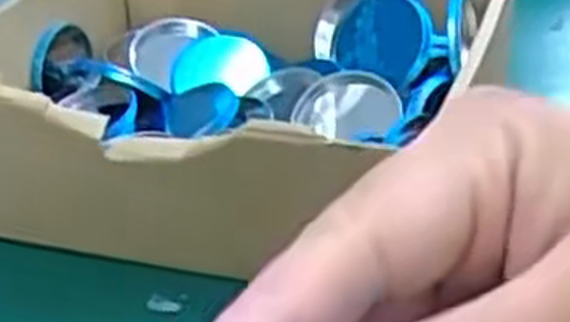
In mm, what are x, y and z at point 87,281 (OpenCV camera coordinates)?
(-76, 46, 427)

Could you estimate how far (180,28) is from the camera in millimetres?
543

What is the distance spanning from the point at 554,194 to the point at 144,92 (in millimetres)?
338

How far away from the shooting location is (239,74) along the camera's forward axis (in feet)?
1.74

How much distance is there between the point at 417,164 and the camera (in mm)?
187

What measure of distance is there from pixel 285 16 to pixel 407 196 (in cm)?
39.6

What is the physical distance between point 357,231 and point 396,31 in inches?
12.70

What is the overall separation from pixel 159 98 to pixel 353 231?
0.34m

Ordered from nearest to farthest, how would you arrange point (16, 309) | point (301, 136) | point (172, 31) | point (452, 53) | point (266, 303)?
point (266, 303) → point (301, 136) → point (16, 309) → point (452, 53) → point (172, 31)

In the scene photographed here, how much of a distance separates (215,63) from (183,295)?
0.15m

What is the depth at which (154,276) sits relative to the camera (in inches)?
16.71

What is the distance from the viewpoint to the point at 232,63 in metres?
0.53

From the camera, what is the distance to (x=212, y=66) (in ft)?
1.74

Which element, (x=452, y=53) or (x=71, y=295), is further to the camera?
(x=452, y=53)

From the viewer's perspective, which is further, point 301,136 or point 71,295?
point 71,295

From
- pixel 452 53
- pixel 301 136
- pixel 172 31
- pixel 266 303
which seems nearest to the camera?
pixel 266 303

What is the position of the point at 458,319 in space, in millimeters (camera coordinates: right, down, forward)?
(28, 26, 179)

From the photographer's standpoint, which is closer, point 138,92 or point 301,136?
point 301,136

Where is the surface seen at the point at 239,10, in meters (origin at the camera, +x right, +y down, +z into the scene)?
(-0.024, -0.079, 0.573)

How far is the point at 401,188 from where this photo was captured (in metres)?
0.18

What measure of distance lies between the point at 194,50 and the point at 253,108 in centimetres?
5.7

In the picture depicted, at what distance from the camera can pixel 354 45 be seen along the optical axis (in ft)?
1.64

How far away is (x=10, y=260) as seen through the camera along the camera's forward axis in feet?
1.45
